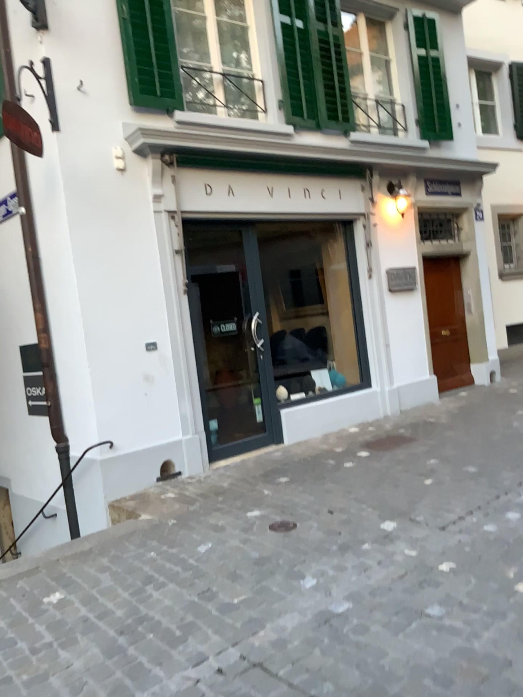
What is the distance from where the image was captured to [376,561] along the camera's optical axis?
10.5 ft

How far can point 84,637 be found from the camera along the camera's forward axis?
2740 mm

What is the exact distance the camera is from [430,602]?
8.77 ft

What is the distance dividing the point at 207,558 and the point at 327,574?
2.50 ft

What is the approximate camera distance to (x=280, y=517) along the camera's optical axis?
400 centimetres

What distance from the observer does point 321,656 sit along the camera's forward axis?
7.81 ft

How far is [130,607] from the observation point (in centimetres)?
297

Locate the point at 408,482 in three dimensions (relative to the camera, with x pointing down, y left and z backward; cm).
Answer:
(107, -113, -442)

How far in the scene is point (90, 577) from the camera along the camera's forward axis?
3348 mm

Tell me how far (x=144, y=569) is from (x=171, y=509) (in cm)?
101

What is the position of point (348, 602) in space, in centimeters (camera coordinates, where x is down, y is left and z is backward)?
(125, -42, -279)

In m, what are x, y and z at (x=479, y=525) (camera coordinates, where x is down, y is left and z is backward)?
(1.10, -1.30, -3.46)

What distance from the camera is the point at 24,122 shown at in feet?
13.7

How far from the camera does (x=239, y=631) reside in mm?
2654
